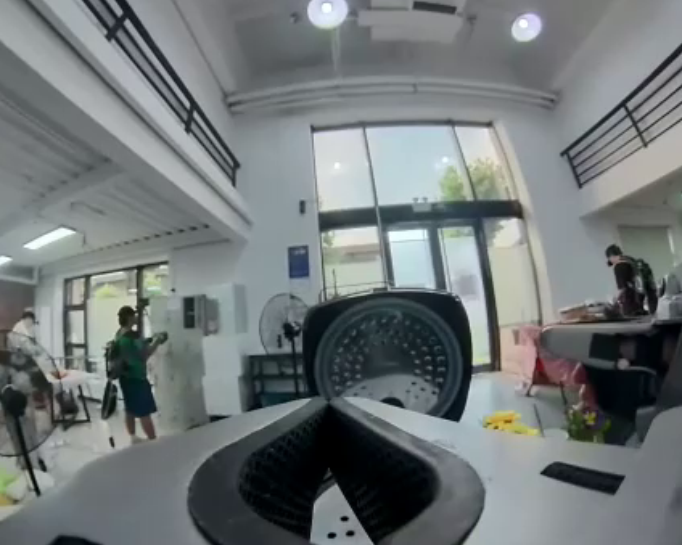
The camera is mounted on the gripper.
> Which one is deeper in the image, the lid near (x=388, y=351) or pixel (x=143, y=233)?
pixel (x=143, y=233)
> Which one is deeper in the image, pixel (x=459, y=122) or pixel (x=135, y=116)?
pixel (x=459, y=122)
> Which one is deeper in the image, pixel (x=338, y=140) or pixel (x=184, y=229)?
pixel (x=338, y=140)
